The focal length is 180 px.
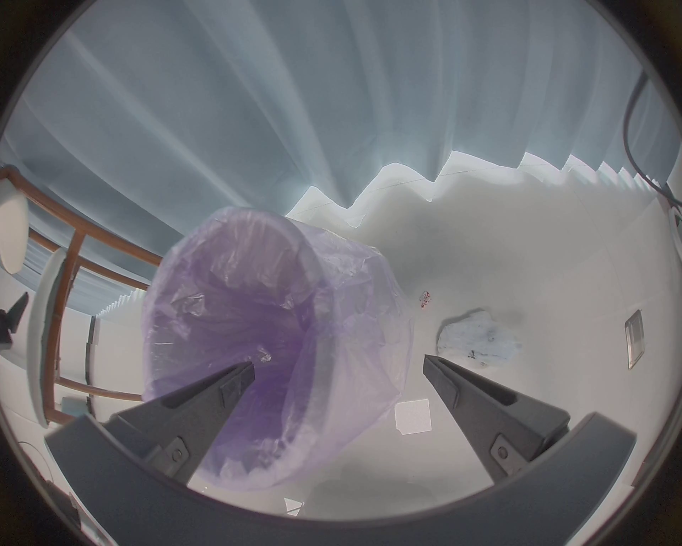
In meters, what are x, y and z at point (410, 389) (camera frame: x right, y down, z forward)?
(0.114, 0.188, 0.255)

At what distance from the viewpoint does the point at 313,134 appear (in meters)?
0.24

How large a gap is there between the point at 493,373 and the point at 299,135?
0.51 m

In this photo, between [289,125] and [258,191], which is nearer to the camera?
[289,125]

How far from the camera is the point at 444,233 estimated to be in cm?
33.8

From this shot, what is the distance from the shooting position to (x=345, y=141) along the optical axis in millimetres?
283

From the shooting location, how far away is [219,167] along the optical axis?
0.28 meters

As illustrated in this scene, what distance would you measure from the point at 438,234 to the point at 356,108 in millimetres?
284

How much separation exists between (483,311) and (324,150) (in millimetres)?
373

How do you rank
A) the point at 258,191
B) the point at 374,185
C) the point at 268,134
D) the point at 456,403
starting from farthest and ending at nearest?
the point at 374,185, the point at 258,191, the point at 268,134, the point at 456,403

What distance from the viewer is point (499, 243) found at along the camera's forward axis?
291 mm

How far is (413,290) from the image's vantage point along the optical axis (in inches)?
12.47

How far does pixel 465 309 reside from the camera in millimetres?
274

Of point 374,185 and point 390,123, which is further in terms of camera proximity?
point 374,185

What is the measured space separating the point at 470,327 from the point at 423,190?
12.62 inches

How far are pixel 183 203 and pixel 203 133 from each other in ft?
0.62

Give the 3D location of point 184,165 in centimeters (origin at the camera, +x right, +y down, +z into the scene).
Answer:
(-28.5, -19.7, 24.3)

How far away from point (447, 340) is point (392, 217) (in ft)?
0.89

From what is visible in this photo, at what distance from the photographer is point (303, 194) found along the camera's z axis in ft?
1.43

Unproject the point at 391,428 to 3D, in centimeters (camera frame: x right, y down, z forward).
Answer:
(8.3, 25.3, 23.6)

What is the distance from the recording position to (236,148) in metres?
0.28

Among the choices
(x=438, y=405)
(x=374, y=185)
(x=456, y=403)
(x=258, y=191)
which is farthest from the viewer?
(x=374, y=185)

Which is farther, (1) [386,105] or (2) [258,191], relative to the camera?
(2) [258,191]
